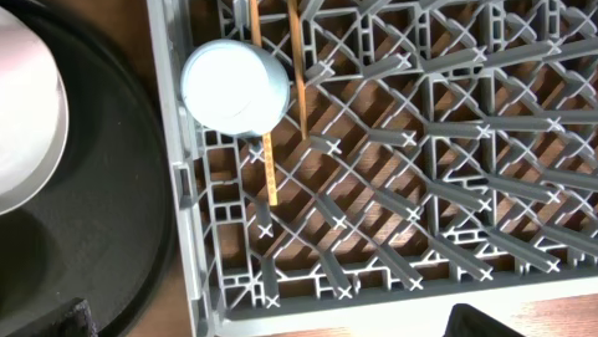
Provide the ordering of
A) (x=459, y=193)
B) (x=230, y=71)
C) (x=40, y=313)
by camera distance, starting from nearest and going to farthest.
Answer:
1. (x=230, y=71)
2. (x=459, y=193)
3. (x=40, y=313)

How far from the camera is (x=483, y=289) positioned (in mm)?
384

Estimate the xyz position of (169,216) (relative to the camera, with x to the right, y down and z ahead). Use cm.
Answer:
(-11.8, 4.4, 36.0)

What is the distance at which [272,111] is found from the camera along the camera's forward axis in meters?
0.280

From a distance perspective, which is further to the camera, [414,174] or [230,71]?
[414,174]

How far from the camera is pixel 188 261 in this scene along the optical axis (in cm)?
27.2

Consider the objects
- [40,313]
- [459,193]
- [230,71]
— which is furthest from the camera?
[40,313]

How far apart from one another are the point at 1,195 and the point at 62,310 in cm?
34.2

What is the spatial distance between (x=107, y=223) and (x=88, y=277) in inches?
2.22

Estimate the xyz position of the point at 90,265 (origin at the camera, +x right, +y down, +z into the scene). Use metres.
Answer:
(-0.196, 0.091, 0.362)

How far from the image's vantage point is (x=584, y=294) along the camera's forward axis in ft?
1.394

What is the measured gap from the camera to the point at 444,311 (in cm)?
40.5

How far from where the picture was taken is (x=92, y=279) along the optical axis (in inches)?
14.30

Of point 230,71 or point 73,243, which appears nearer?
point 230,71

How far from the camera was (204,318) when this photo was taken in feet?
0.942

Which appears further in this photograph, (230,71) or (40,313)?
(40,313)

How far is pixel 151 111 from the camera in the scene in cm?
34.5

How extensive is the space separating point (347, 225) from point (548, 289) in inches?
7.73

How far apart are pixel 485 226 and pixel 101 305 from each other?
0.368 meters

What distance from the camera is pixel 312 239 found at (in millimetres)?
382

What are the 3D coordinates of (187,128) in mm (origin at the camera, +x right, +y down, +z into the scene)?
(-78, -28, 277)

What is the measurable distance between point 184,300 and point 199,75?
0.228 meters

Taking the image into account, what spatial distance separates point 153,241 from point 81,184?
84 mm
